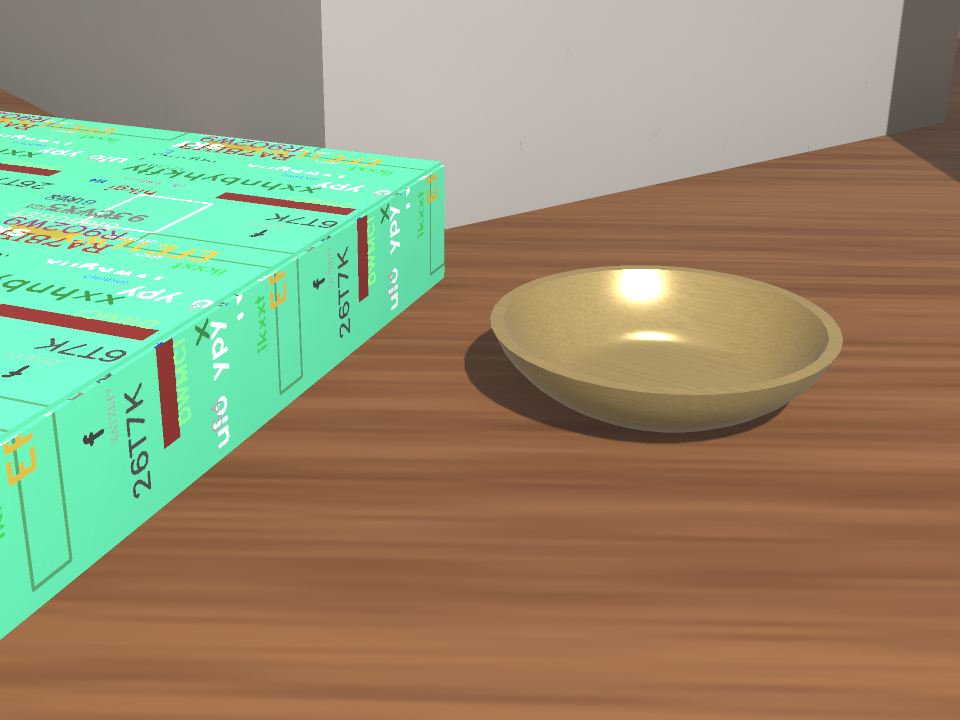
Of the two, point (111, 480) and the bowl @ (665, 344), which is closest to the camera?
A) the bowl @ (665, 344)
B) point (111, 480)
B
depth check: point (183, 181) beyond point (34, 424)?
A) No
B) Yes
B
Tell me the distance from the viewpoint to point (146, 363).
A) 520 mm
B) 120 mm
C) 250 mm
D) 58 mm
C
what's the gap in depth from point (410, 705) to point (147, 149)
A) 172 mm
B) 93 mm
A
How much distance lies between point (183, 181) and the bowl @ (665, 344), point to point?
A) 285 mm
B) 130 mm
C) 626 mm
B
